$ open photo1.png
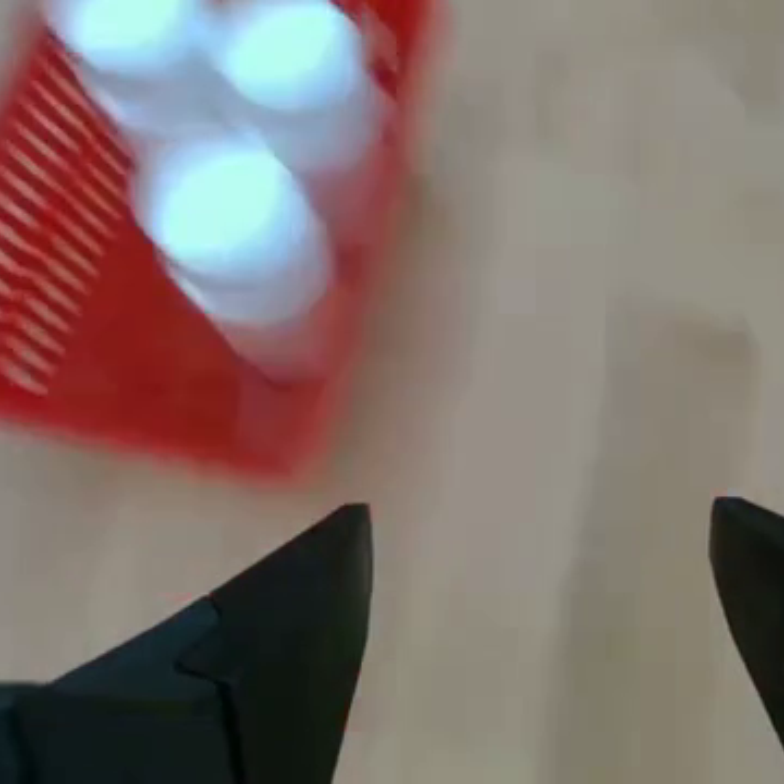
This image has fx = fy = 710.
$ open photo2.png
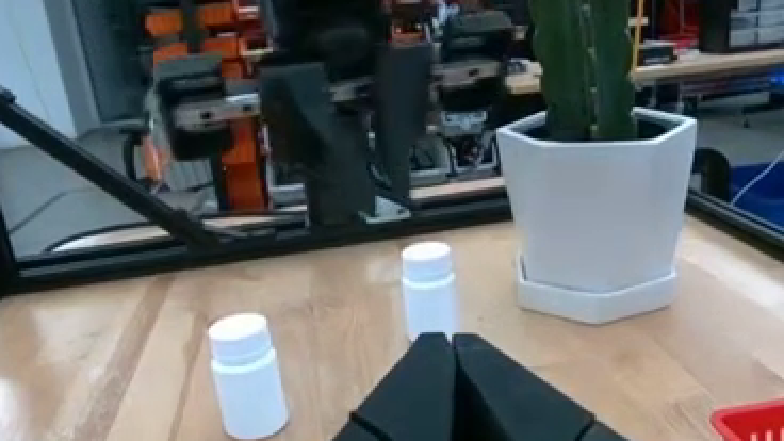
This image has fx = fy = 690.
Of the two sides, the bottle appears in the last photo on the left.
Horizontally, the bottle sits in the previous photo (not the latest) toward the left.
